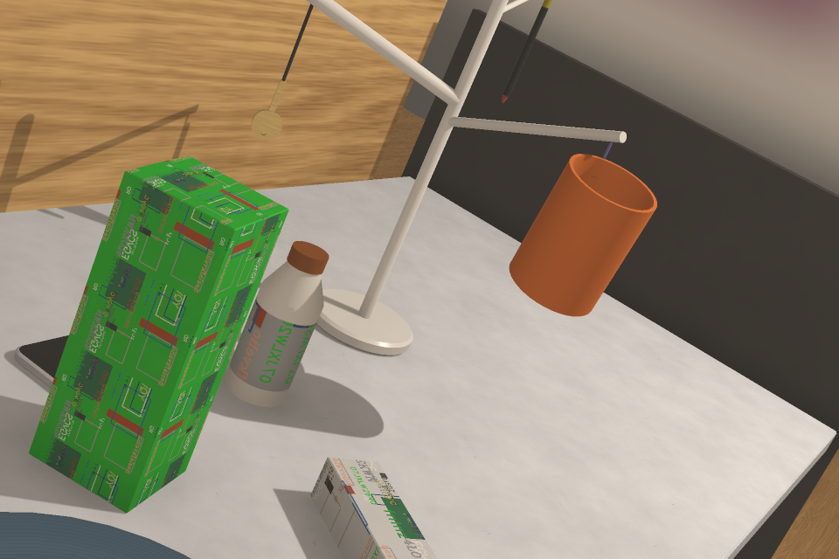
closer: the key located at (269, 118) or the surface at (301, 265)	surface at (301, 265)
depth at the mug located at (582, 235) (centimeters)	92.0
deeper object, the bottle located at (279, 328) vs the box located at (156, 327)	bottle
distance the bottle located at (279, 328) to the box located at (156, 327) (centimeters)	20.9
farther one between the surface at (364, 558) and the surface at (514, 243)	surface at (514, 243)
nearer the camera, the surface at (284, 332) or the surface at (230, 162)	surface at (284, 332)
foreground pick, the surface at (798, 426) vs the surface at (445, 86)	surface at (445, 86)
